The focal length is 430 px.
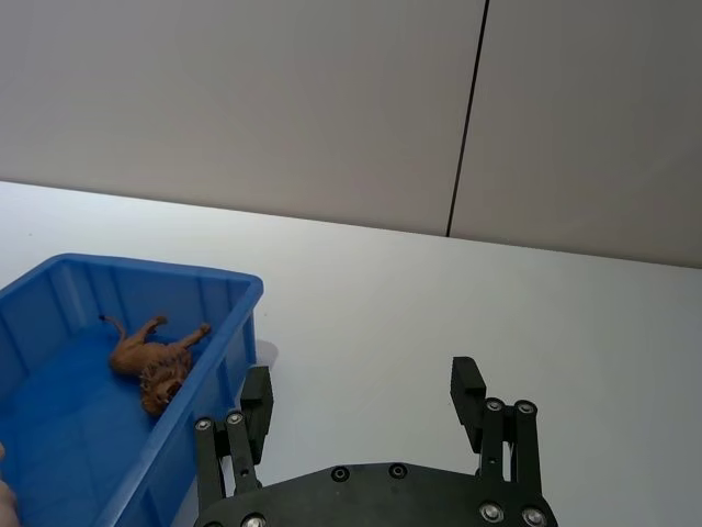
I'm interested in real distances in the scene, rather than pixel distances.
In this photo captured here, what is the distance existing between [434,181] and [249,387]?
0.436m

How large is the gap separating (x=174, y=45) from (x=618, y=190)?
554mm

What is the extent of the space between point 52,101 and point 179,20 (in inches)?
9.02

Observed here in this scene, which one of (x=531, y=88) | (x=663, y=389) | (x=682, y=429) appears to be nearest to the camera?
(x=682, y=429)

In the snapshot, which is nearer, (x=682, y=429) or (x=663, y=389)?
(x=682, y=429)

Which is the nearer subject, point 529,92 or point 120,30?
point 529,92

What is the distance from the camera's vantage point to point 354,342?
387 millimetres

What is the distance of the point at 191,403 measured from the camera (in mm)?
235

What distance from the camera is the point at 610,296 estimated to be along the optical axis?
1.518 ft

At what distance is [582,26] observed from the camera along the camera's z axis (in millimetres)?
428

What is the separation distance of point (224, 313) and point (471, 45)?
0.375m

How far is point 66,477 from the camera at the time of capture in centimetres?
26.3

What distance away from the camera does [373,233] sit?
564 millimetres

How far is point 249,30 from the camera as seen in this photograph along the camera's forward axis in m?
0.496

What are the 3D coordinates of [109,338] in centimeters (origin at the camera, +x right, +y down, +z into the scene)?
(-20.4, 6.3, 36.5)

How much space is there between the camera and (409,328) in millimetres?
407

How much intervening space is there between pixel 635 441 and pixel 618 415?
0.076ft

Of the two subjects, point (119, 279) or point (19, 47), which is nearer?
point (119, 279)

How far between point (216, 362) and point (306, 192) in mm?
357

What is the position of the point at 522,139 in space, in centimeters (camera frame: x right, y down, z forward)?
(19.8, -14.2, 49.3)

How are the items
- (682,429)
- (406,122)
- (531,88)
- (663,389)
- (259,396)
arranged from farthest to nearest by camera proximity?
(406,122) > (531,88) > (663,389) > (682,429) > (259,396)

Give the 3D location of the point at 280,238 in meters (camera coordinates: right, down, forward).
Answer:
(-0.087, -0.032, 0.541)

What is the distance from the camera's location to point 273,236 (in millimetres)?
546
